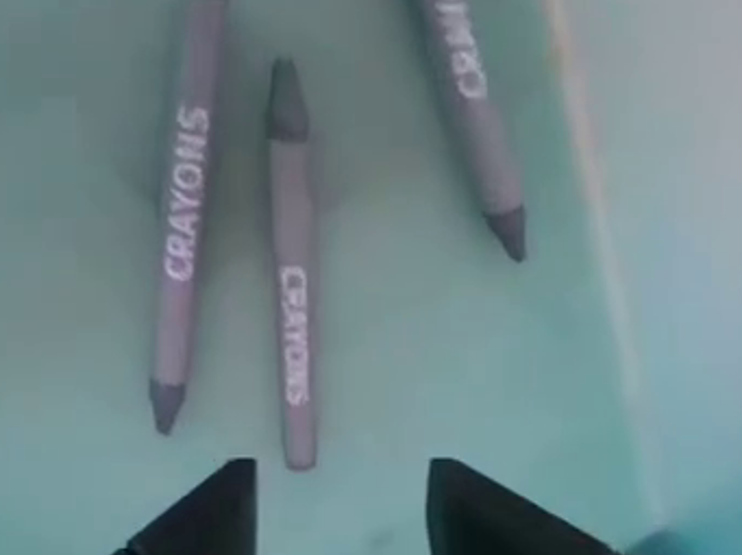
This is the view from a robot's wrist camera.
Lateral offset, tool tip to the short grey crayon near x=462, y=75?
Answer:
Probably 2.3 centimetres to the right.
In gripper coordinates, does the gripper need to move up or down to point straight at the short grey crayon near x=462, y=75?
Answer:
It's up.
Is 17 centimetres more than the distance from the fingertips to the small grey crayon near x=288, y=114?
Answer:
Yes
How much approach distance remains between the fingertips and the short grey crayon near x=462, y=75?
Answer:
About 4.9 centimetres, forward only.
